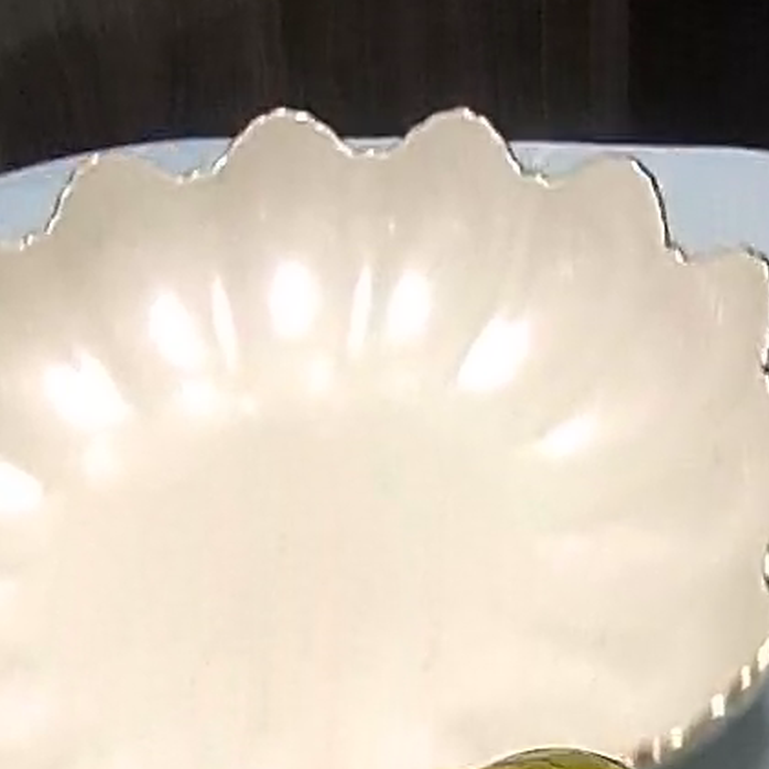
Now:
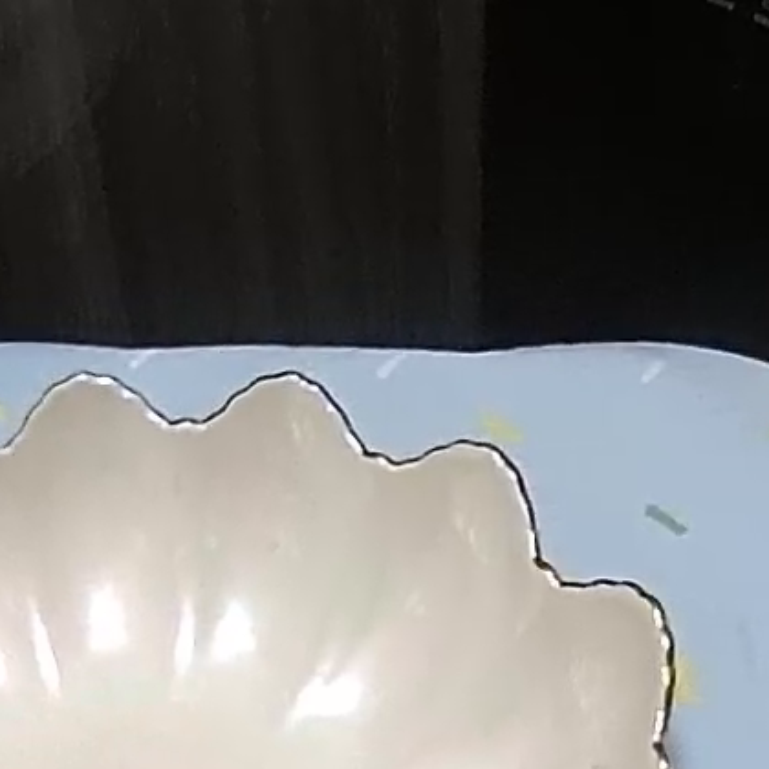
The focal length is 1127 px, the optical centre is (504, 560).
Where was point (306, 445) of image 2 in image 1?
[473, 168]
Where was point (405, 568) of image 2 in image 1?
[553, 257]
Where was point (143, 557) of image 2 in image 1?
[323, 252]
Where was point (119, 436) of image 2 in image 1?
[310, 161]
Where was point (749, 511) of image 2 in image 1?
out of view
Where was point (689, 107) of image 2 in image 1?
out of view
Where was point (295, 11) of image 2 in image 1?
out of view
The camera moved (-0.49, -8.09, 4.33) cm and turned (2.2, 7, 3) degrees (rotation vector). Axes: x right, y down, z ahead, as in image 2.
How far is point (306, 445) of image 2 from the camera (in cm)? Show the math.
In image 1: (473, 168)
Lens distortion: too large to triangulate
Depth ~ 30.4 cm
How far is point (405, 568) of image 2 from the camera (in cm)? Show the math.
In image 1: (553, 257)
Lens distortion: too large to triangulate
Depth ~ 29.4 cm
